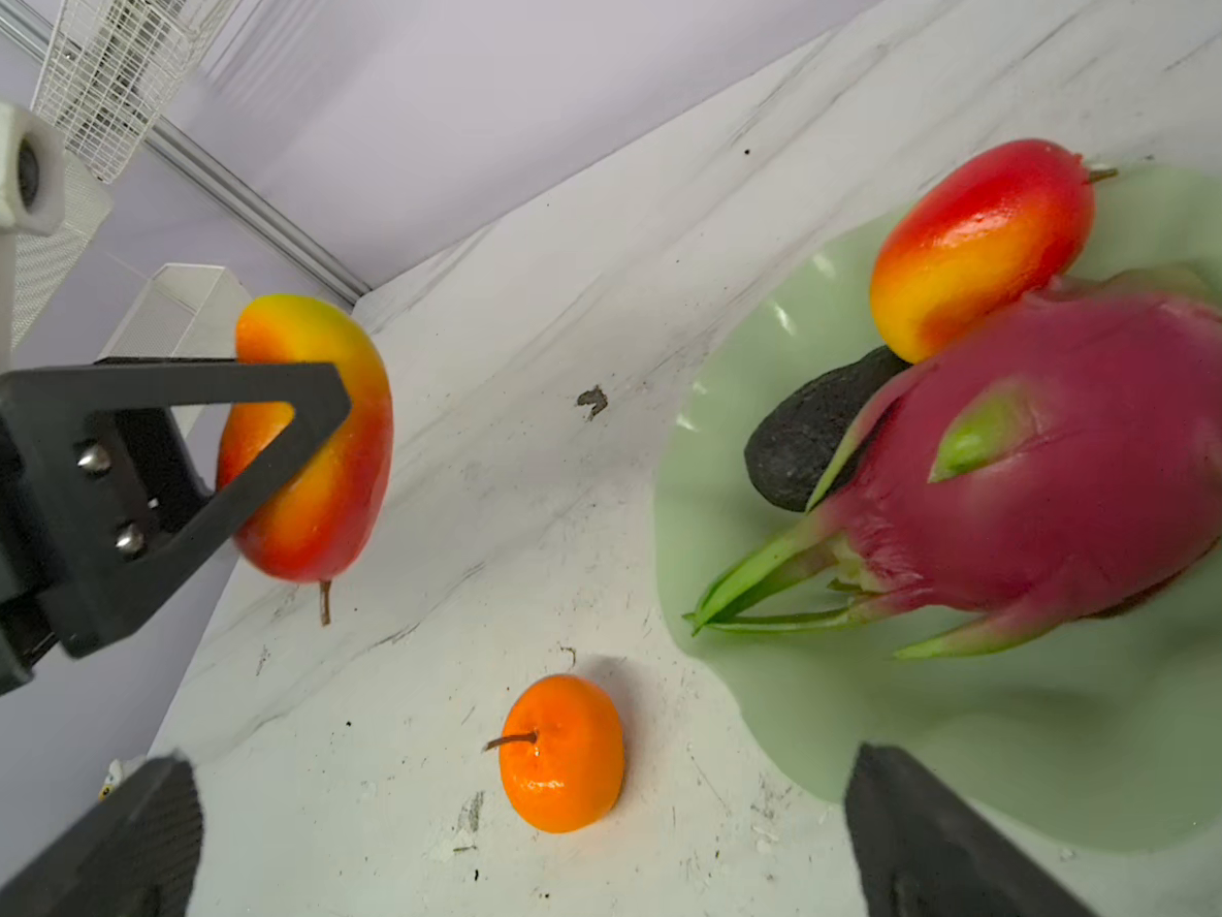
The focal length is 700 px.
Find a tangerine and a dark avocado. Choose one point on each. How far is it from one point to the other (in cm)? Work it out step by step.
Tangerine: at (558, 741), depth: about 31.1 cm
Dark avocado: at (792, 445), depth: about 28.5 cm
Gap across the image: about 15.7 cm
Depth gap = 31.1 - 28.5 = 2.6 cm
Distance = sqrt(gap across the image^2 + depth gap^2) = sqrt(15.7^2 + 2.6^2) = 15.9 cm
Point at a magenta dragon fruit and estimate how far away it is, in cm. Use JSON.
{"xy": [1060, 449], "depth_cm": 19.4}
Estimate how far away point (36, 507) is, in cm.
16.6
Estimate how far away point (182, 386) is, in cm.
18.0
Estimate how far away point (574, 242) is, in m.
0.631
